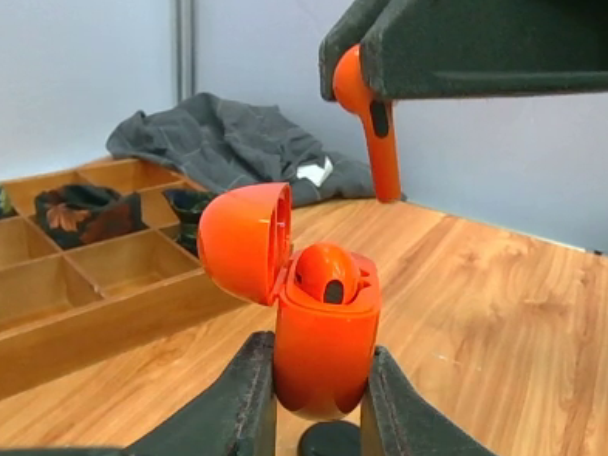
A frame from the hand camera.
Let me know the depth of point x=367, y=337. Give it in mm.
111 mm
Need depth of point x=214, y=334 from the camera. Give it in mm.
492 mm
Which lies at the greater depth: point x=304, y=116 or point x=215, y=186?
Point x=304, y=116
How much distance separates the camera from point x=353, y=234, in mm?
683 mm
